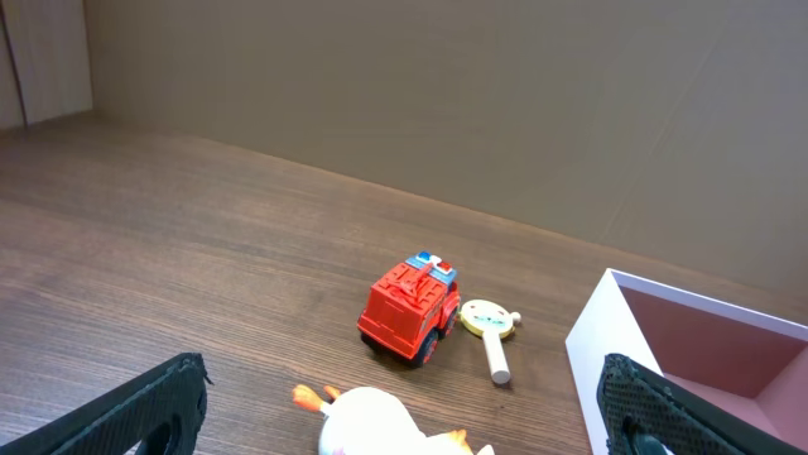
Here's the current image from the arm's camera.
<question>How far must the end effector move forward until its tips are level with the red toy? I need it in mm. Just the number.</question>
<answer>173</answer>
<question>Need the left-right offset of the red toy wrt the fingertips. I need it in mm. Just the number. Positive means right.</question>
<answer>6</answer>
